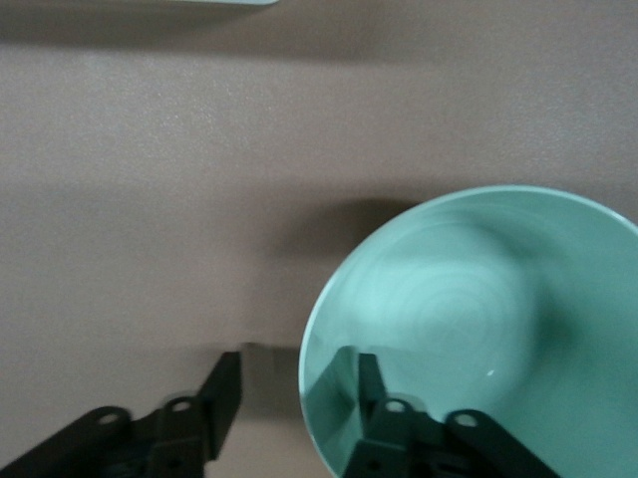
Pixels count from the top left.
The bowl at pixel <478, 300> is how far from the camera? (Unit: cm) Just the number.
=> 15.9
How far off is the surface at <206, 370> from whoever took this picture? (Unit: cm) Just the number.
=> 16.5
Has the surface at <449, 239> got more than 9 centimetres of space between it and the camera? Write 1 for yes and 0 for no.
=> 1
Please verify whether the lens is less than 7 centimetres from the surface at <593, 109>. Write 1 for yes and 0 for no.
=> 0
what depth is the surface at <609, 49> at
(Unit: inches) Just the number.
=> 5.6
